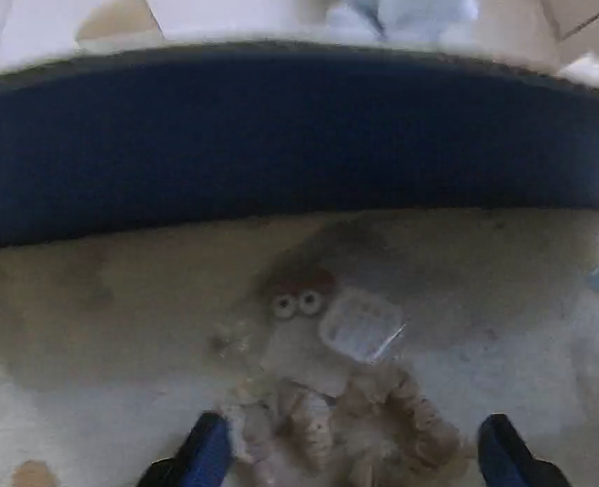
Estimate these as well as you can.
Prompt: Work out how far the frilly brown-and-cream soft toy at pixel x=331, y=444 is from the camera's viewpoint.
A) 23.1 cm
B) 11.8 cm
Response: B)

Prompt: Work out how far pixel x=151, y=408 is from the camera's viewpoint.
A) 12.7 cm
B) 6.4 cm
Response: A)

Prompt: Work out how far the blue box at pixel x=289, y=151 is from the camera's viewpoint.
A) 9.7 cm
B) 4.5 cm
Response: A)

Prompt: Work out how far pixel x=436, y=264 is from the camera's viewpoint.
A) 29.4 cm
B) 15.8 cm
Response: B)

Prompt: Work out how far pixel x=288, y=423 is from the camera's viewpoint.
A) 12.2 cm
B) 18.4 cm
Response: A)

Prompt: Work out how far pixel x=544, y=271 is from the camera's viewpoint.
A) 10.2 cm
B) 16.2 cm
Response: B)

